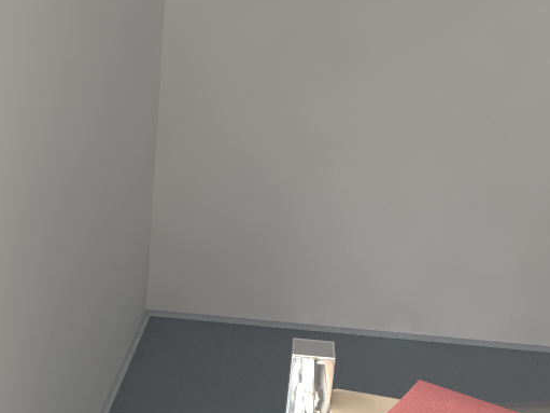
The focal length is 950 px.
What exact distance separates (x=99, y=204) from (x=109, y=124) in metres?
0.34

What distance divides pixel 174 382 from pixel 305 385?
11.6ft

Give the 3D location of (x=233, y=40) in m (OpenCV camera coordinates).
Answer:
(-0.23, -0.94, 5.52)

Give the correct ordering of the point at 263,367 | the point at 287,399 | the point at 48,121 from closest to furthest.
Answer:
the point at 287,399 < the point at 48,121 < the point at 263,367

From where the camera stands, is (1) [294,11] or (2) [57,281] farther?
(1) [294,11]

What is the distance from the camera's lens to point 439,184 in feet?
18.7

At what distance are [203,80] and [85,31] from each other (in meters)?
2.09

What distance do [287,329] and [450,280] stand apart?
1051mm

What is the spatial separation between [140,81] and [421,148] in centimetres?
173

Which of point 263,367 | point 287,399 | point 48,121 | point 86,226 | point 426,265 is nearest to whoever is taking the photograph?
point 287,399

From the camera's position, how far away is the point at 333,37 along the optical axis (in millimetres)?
5492

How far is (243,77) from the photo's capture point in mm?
5566

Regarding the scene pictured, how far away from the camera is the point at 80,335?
12.9 feet

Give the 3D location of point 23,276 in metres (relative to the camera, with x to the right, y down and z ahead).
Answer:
(-0.75, 0.21, 2.96)

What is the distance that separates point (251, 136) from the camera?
5.65 metres

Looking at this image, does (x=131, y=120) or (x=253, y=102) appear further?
(x=253, y=102)

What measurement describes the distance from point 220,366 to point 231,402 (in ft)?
1.47

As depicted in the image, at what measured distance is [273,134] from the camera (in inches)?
222

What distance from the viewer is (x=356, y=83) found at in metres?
5.56

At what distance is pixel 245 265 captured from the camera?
19.2 ft

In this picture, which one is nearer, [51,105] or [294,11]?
[51,105]

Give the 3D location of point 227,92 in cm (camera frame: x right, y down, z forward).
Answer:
(-27, -65, 559)

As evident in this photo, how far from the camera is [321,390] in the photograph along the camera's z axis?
1590 mm
